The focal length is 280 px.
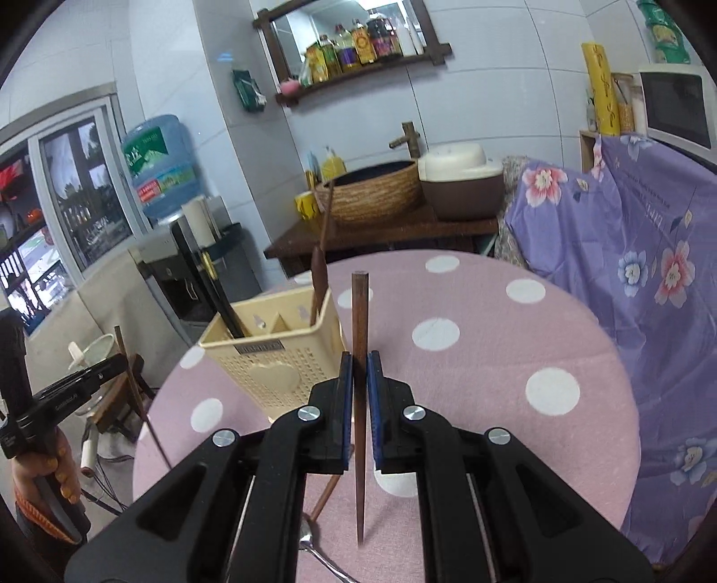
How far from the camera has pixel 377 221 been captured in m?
0.837

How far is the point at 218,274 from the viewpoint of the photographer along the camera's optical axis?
0.955m

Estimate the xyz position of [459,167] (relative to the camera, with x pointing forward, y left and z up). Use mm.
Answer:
(593, -243, 296)

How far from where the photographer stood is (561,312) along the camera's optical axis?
33.5 cm

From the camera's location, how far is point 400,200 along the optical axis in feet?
2.629

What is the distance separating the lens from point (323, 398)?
88 mm

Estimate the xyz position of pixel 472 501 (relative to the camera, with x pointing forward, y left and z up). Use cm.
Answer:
(4.3, -2.5, -4.6)

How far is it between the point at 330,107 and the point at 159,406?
3.996 feet

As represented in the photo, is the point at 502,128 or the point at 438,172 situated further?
the point at 502,128

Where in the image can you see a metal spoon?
(313,552)

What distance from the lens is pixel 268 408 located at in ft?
1.019

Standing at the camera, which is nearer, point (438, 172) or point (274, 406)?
point (274, 406)

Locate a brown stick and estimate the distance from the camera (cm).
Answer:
(327,493), 22.7 cm

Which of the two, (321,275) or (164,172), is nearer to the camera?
(321,275)

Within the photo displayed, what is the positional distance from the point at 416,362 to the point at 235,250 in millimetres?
933

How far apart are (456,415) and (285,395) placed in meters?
0.193

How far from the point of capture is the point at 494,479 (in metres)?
0.051

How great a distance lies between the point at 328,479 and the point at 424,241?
699mm

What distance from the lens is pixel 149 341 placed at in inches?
35.92
